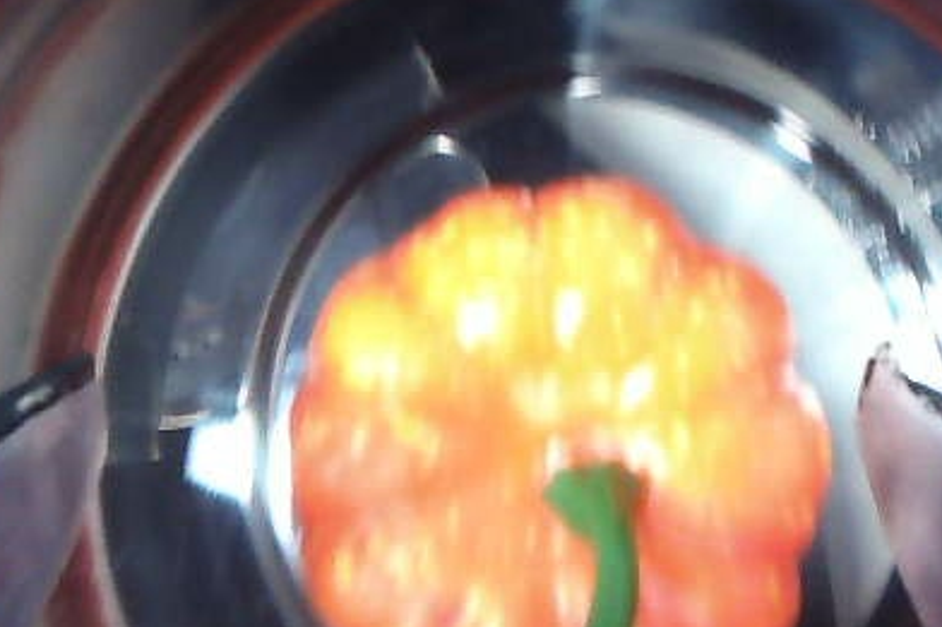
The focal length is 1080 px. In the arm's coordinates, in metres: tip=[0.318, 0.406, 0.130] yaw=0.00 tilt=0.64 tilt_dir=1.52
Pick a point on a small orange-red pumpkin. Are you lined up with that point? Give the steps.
Small orange-red pumpkin: at (561, 450)
Going straight down, the gripper lands at: (482, 388)
Error right in the picture ≈ 0.010 m
Error up in the picture ≈ -0.007 m
Picture right, in the arm's axes = (cos(yaw), sin(yaw)) = (cos(0.00), sin(0.00)) = (1.000, 0.000)
Picture up, in the arm's axes = (-sin(yaw), cos(yaw)) = (0.000, 1.000)
Move = error right · picture right + error up · picture up = 0.010 · (1.000, 0.000) + (-0.007) · (0.000, 1.000) = (0.010, -0.007) m
Goal = tip + move = (0.318, 0.406) + (0.010, -0.007) = (0.328, 0.399) m
Distance to move = √(0.010² + (-0.007)²) = 0.012 m
Lined up (within 0.02 m)? 0.012 < 0.02, so yes
